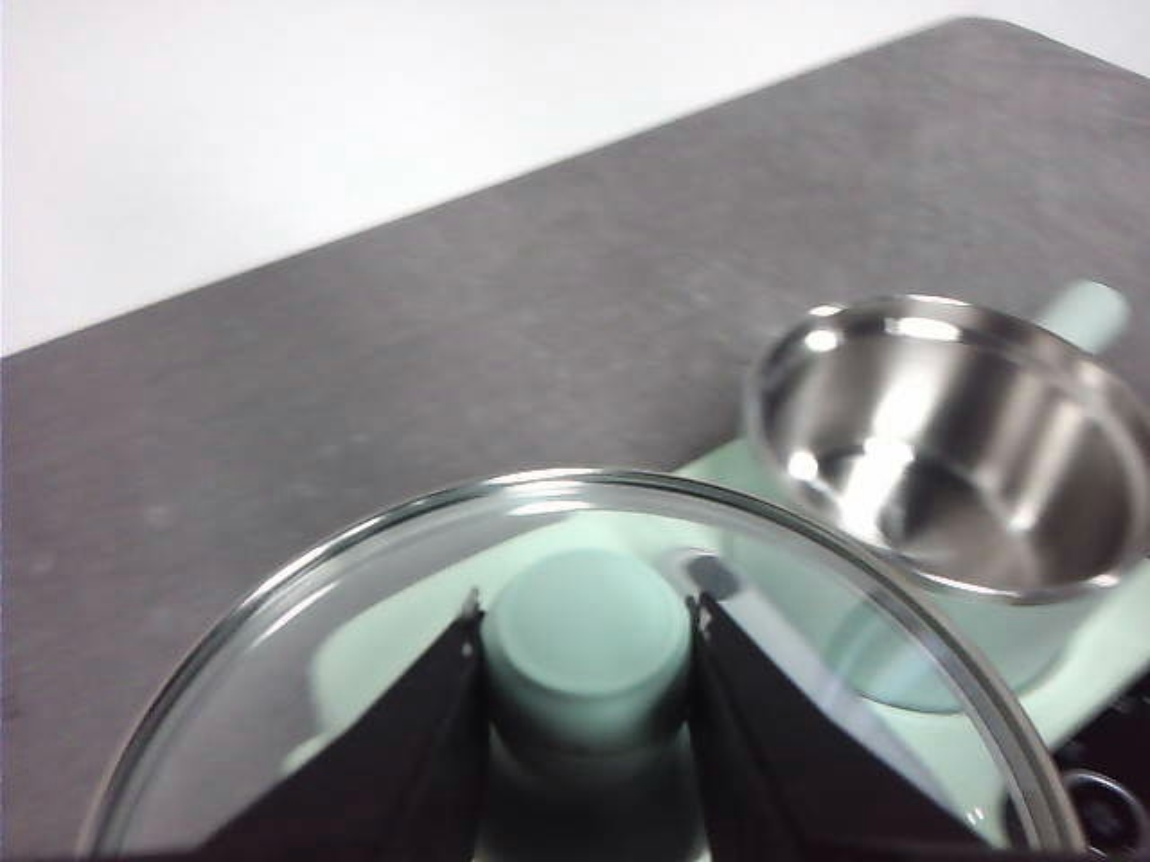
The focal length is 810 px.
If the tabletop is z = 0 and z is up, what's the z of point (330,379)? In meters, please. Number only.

0.00

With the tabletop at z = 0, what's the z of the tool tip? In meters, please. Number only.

0.27

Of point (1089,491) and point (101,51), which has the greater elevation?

point (101,51)

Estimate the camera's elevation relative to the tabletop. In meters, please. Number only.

0.38

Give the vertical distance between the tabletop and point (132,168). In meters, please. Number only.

0.10

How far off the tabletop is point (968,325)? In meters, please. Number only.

0.14

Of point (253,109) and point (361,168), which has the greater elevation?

point (253,109)

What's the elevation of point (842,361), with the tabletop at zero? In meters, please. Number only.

0.13

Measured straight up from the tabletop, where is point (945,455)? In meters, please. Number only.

0.08

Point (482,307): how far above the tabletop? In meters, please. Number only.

0.00

